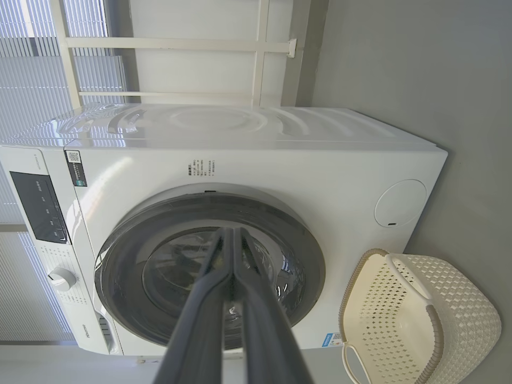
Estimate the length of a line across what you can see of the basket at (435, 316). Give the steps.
True span ~ 29.4 cm
Opposite edges: (339, 316), (498, 316)
Span in pixels = 498 - 339 = 159 px
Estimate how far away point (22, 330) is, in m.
1.453
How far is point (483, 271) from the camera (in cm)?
38.6
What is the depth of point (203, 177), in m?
0.442
